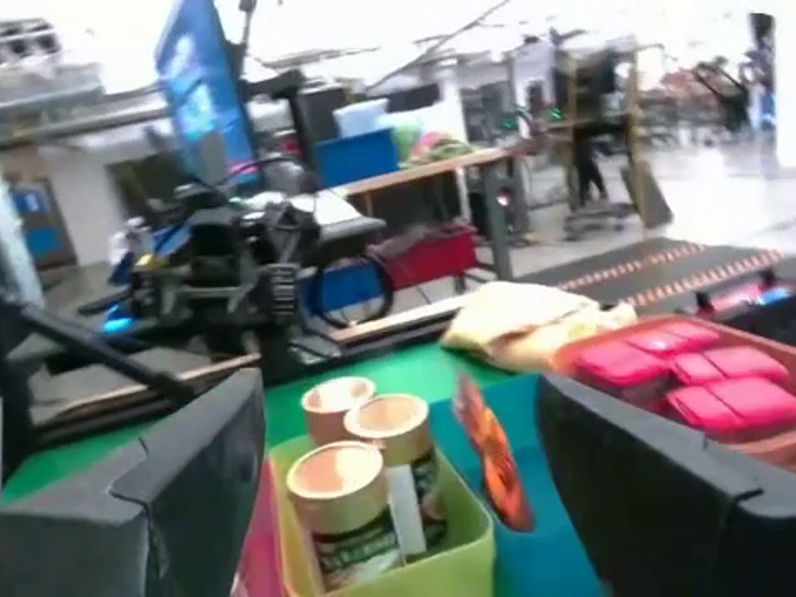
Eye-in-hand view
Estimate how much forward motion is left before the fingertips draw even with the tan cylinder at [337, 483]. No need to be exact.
In the pointing direction, the distance still to close between the jaws and the tan cylinder at [337, 483] is 16 cm.
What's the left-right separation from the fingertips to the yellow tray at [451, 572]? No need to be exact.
Measured left/right from the fingertips, the yellow tray sits 4 cm to the right.
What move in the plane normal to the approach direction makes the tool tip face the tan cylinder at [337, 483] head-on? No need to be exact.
To face the tan cylinder at [337, 483] head-on, the hand should translate 2 cm to the left and 15 cm down.
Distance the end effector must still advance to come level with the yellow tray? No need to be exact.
In the pointing direction, the distance still to close between the jaws and the yellow tray is 13 cm.
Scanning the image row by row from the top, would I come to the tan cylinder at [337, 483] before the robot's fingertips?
No.
